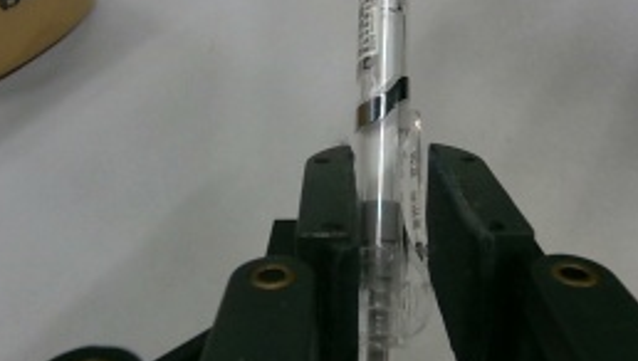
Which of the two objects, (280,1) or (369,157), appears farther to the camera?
(280,1)

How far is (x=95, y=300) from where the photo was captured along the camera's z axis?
147 mm

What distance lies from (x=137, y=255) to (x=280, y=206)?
4.4 cm

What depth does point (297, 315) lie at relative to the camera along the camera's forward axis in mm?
63

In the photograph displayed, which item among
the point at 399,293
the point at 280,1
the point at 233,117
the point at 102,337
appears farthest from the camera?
the point at 280,1

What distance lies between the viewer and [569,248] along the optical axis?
179 millimetres

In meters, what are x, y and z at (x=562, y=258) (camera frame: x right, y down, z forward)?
(0.033, 0.011, 0.072)

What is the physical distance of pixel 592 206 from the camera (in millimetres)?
191

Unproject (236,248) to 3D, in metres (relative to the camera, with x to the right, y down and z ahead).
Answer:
(-0.024, 0.020, 0.161)

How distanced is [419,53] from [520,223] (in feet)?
0.523

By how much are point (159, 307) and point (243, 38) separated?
0.364 feet

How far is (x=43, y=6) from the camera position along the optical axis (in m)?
0.171

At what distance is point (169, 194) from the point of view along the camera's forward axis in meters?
0.168

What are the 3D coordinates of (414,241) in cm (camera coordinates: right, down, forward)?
(1.6, 1.0, 9.1)

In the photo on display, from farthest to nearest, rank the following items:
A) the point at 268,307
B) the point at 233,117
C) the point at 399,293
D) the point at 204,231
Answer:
1. the point at 233,117
2. the point at 204,231
3. the point at 399,293
4. the point at 268,307

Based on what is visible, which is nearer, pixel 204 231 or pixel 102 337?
pixel 102 337

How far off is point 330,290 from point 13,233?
11.7 cm

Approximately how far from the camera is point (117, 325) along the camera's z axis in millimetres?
144

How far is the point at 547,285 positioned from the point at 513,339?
0.014 meters

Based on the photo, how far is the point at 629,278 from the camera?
0.176 metres

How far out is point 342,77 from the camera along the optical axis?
207mm

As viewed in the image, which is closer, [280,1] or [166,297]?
[166,297]
